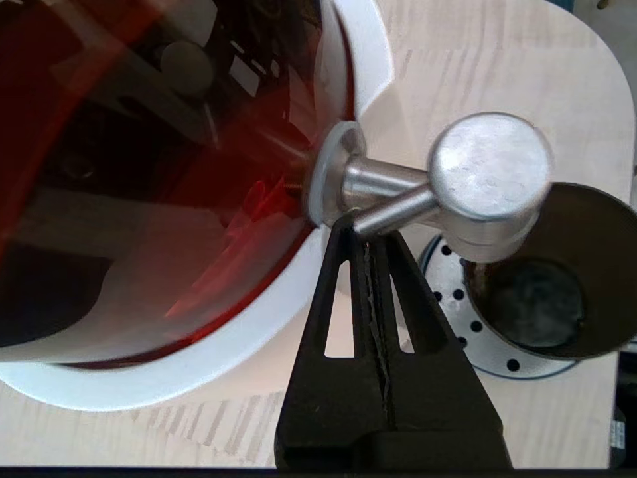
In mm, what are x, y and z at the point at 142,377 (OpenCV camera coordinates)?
(-56, 44, 137)

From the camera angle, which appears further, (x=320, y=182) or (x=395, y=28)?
(x=395, y=28)

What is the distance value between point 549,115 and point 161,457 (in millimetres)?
452

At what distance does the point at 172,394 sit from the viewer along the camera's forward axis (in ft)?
0.435

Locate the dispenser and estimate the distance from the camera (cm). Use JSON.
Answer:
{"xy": [116, 372], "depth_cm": 14.0}

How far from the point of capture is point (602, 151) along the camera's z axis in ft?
1.121

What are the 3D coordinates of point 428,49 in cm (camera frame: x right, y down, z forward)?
(10.5, -18.0, 41.5)

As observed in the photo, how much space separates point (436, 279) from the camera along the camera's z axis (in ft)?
0.996

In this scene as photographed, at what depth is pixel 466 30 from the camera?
1.337ft

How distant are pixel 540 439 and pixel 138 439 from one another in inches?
13.54

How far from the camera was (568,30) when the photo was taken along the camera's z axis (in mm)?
375

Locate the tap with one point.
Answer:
(481, 182)

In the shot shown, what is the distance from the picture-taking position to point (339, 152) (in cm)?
12.5

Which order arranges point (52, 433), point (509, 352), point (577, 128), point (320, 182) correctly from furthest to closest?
point (52, 433) → point (577, 128) → point (509, 352) → point (320, 182)

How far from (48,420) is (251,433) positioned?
231 mm

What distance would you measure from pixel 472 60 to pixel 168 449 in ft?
1.470

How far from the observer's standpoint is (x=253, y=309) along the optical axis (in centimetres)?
12.9

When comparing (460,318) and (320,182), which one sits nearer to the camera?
(320,182)

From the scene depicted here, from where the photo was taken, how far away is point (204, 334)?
0.445ft
